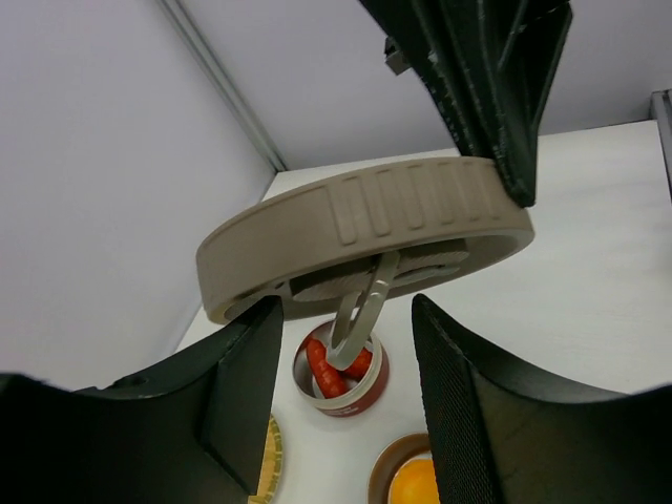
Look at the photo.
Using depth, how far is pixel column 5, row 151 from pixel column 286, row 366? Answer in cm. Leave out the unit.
45.5
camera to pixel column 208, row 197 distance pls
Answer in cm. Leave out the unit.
79.3
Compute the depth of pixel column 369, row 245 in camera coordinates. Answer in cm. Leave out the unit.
9.7
